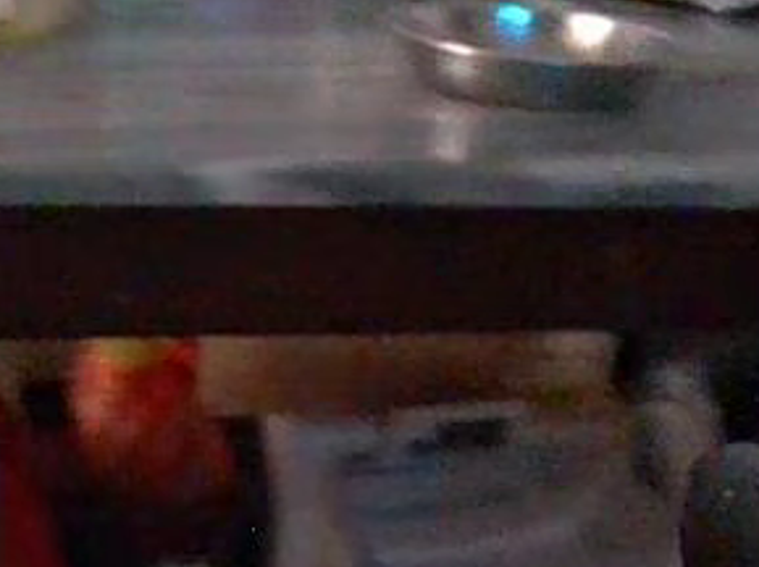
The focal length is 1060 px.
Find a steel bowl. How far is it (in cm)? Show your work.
Position in the image: (558, 66)
Opposite edges: (406, 44), (657, 67)
Apparent span = sqrt((657 - 406)^2 + (67 - 44)^2) = 252 px
Real span: about 12.9 cm
Depth = focal length * real span / apparent span = 1060 * 12.9 / 252 = 54.3 cm
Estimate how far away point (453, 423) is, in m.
1.045
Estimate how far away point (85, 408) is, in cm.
105.5
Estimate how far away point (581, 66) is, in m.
0.524
